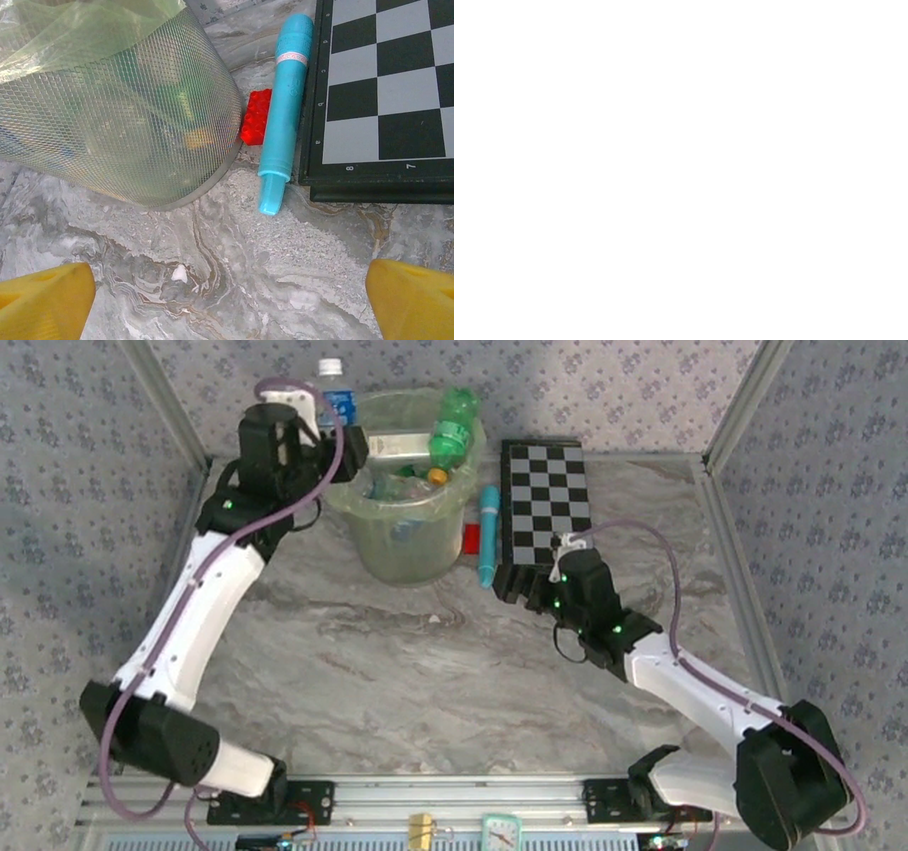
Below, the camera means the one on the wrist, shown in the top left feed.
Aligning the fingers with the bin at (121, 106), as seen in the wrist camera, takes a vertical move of 2.7 centimetres up.
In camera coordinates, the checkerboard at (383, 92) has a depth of 22.4 centimetres.
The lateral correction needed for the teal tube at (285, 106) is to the right.
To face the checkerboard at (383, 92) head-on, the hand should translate 12.6 centimetres to the right and 3.3 centimetres up.
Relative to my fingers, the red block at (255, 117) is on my right.
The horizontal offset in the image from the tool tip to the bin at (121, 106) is 8.0 centimetres to the left.
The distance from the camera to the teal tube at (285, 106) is 28.0 centimetres.
